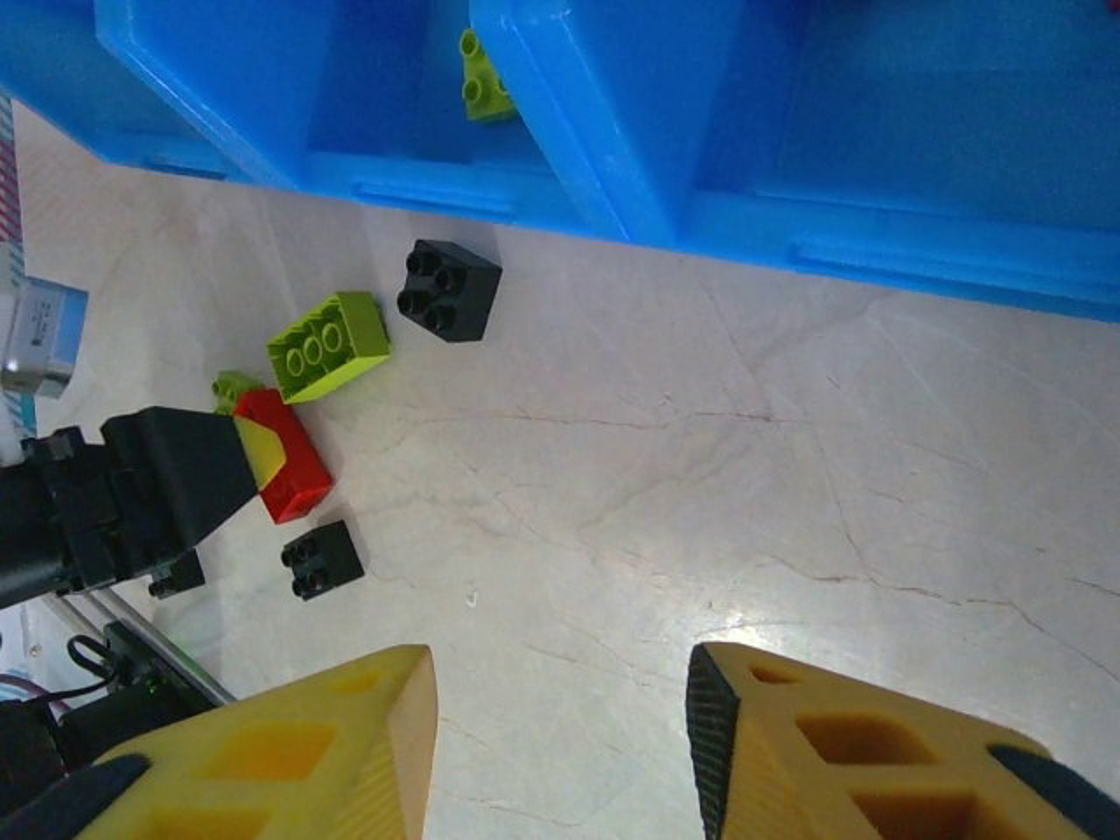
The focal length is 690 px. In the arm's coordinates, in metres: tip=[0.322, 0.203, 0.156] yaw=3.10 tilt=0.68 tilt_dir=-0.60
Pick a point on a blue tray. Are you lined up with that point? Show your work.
Blue tray: pixel (840, 245)
Spot straight below the gripper: (825, 487)
Gap right in the image ~ 0.015 m
Gap up in the image ~ 0.066 m
Image right, in the arm's axes = (cos(yaw), sin(yaw)) = (cos(3.10), sin(3.10)) = (-0.999, 0.042)
Image up, in the arm's axes = (-sin(yaw), cos(yaw)) = (-0.042, -0.999)
Move = gap right * image right + gap up * image up = 0.015 * (-0.999, 0.042) + 0.066 * (-0.042, -0.999) = (-0.018, -0.065) m
New position = tip + move = (0.322, 0.203) + (-0.018, -0.065) = (0.304, 0.138) m
Distance to move = sqrt((-0.018)**2 + (-0.065)**2) = 0.067 m
Lined up (within 0.02 m)? 0.067 >= 0.02, so no
